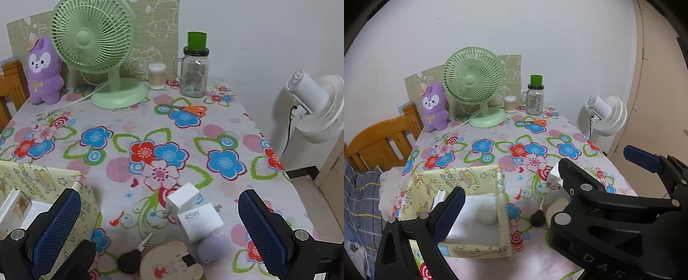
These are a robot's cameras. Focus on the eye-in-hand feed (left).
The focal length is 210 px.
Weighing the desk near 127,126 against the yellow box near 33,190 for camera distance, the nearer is the yellow box.
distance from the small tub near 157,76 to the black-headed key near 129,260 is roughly 51.3cm
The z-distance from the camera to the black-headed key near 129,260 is 24.7cm.
